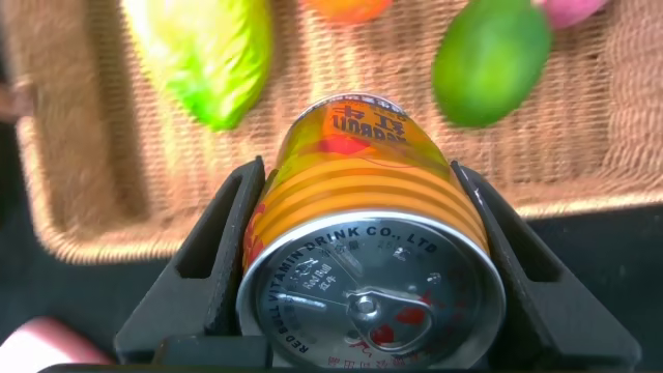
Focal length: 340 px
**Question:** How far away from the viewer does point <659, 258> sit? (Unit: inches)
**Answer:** 10.7 inches.

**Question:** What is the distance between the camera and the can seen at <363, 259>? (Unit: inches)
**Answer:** 3.1 inches.

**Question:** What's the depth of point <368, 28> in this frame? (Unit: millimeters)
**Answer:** 247 millimeters.

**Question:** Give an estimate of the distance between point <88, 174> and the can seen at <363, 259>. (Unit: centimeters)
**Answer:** 22.9 centimeters.

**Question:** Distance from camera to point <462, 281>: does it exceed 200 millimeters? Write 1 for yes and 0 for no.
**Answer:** 0

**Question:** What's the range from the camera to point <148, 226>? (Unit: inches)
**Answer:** 9.6 inches.

